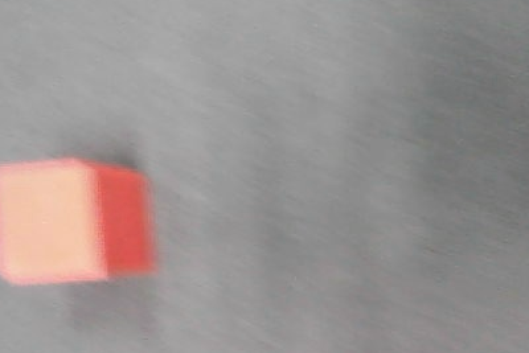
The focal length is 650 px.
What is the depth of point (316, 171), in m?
0.22
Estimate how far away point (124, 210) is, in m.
0.22
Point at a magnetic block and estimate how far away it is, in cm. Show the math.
Location: (68, 220)
Endpoints: (64, 158), (75, 281)
Size in pixels = sqrt((75 - 64)**2 + (281 - 158)**2) = 123 px
Real size ~ 3.8 cm
Distance = focal length * real size / size in pixels = 650 * 3.8 / 123 = 20.1 cm
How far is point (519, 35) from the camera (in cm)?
21.0
